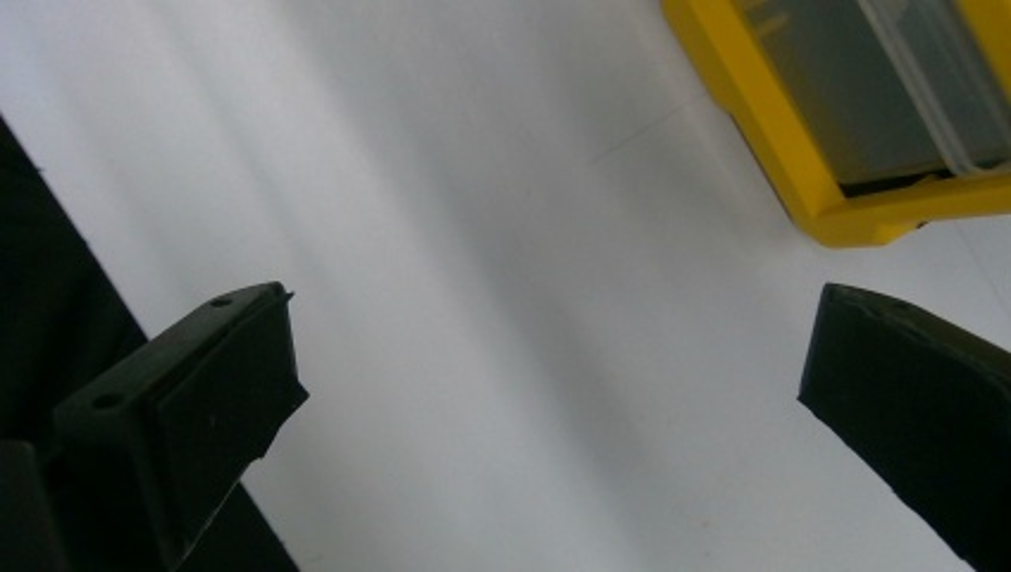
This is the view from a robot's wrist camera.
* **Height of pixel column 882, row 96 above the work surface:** 72 millimeters
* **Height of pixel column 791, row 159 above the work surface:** 25 millimeters
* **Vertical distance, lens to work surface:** 237 millimeters
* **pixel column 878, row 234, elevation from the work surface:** 57 millimeters
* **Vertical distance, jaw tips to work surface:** 126 millimeters
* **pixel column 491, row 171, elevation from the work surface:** 0 millimeters
